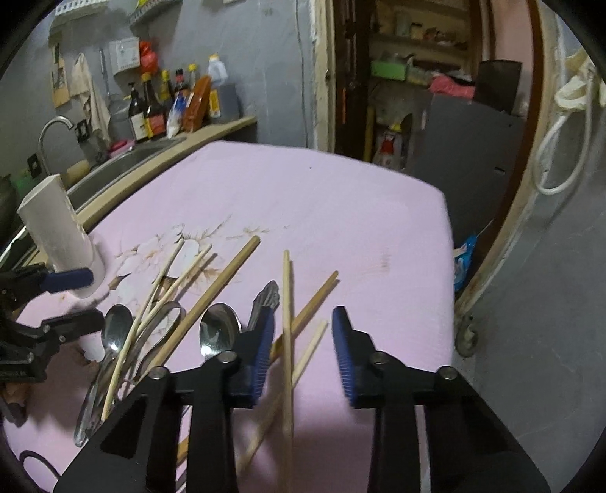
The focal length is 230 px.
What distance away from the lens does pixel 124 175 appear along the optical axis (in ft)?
1.376

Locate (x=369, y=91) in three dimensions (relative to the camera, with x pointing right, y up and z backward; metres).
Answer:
(0.511, 1.190, -1.363)

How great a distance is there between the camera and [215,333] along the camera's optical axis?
0.442 feet

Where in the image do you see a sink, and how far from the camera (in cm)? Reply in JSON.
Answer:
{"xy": [125, 159], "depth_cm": 63.6}

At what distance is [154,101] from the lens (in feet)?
1.871

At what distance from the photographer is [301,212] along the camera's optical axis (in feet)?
0.833

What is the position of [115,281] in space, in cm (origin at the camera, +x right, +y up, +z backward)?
(-19.8, -3.1, -19.0)

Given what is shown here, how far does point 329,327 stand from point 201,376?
10.6 cm

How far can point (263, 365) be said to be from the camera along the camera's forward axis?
8.4 centimetres

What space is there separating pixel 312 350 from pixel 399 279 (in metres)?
0.094

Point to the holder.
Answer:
(61, 231)

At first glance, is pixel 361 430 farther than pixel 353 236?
No

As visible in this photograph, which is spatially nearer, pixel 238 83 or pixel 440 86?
pixel 238 83

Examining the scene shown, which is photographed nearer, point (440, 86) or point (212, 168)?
point (212, 168)

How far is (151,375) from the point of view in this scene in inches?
2.46

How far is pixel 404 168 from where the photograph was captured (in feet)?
4.681

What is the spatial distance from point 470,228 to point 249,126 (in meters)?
1.136

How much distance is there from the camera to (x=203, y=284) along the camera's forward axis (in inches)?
7.57
